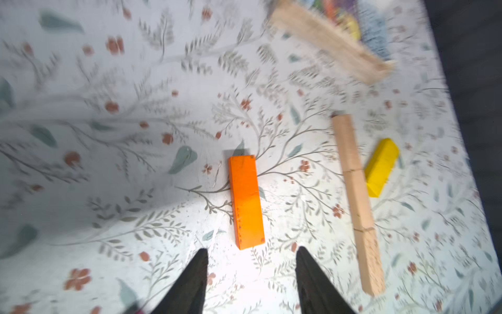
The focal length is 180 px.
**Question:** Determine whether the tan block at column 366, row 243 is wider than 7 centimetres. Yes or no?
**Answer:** No

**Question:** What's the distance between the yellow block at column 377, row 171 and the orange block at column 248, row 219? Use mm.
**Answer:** 202 millimetres

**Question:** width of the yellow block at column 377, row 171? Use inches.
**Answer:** Something like 1.3 inches.

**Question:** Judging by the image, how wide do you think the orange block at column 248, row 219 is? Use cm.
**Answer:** Best guess: 2.9 centimetres.

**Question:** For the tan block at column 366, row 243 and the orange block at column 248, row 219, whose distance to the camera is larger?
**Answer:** I'd go with the tan block.

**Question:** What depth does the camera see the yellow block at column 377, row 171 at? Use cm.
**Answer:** Around 25.3 centimetres.

